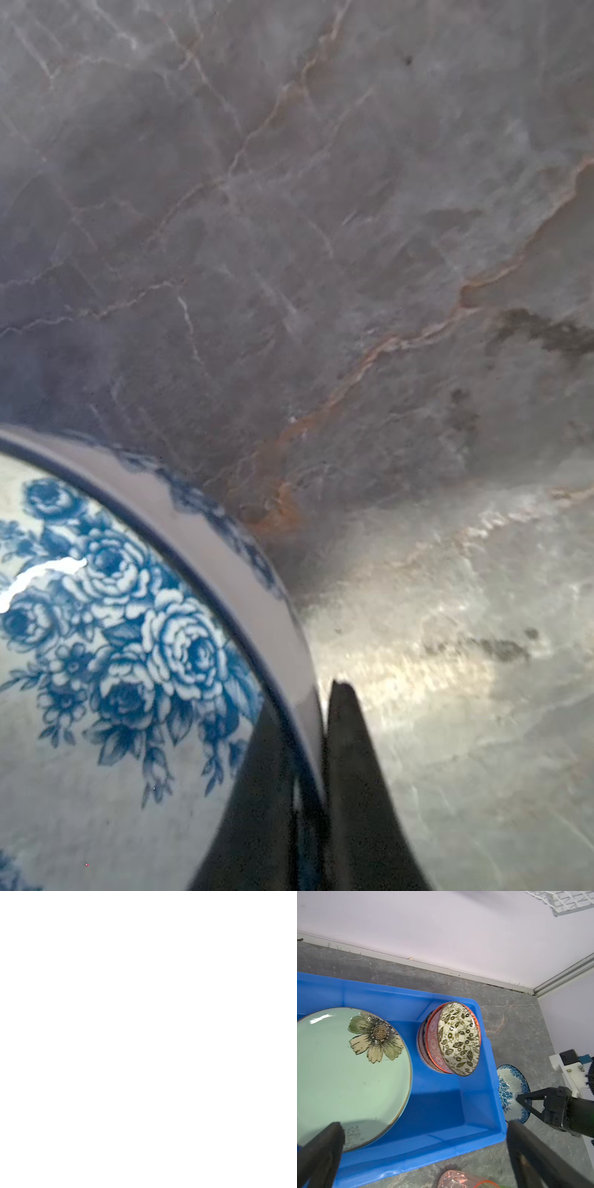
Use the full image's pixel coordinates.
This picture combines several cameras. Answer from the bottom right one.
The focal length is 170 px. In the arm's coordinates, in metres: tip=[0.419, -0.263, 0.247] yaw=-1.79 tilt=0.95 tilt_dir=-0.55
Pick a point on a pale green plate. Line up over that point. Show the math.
Pale green plate: pixel (335, 1076)
Going straight down, the gripper lands at: (368, 1122)
Gap right in the picture ≈ -0.055 m
Gap up in the picture ≈ 0.060 m
Picture right, in the arm's axes = (cos(yaw), sin(yaw)) = (cos(-1.79), sin(-1.79)) = (-0.217, -0.976)
Picture up, in the arm's axes = (-sin(yaw), cos(yaw)) = (0.976, -0.217)
Move = gap right × picture right + gap up × picture up = -0.055 × (-0.217, -0.976) + 0.060 × (0.976, -0.217) = (0.070, 0.041) m
Target = tip + move = (0.419, -0.263) + (0.070, 0.041) = (0.489, -0.222) m
Length of the move = √(0.070² + 0.041²) = 0.081 m
Lined up already (within 0.02 m)? 0.081 ≥ 0.02, so no
